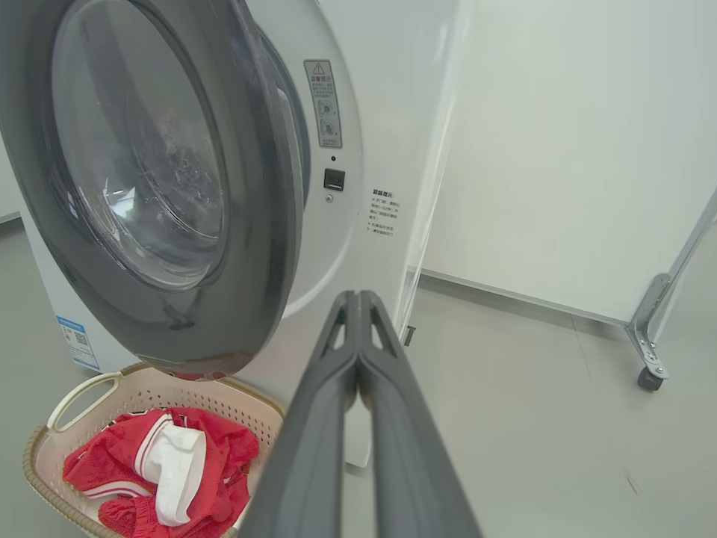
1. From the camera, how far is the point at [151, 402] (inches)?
21.6
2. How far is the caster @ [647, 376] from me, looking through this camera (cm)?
84.6
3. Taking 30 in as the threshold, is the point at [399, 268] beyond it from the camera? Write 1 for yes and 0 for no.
0
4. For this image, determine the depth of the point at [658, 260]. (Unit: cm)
88.6
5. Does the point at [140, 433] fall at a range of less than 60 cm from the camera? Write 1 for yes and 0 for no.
1
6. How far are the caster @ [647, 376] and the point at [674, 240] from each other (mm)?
322
